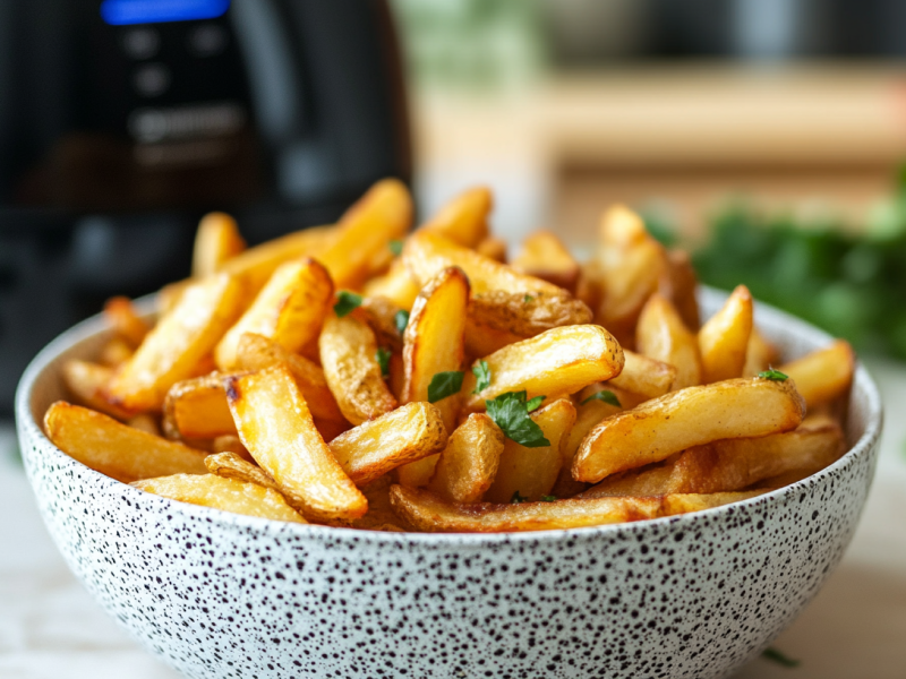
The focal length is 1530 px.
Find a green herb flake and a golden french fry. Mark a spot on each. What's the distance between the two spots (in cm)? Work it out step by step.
Green herb flake: at (515, 419), depth ≈ 35.6 cm
Golden french fry: at (732, 464), depth ≈ 36.8 cm
Gap across the image ≈ 5.3 cm
Depth gap = 36.8 - 35.6 = 1.2 cm
Distance = sqrt(gap across the image^2 + depth gap^2) = sqrt(5.3^2 + 1.2^2) = 5.4 cm
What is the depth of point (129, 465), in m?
0.372
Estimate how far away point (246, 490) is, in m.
0.339
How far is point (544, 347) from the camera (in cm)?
36.4
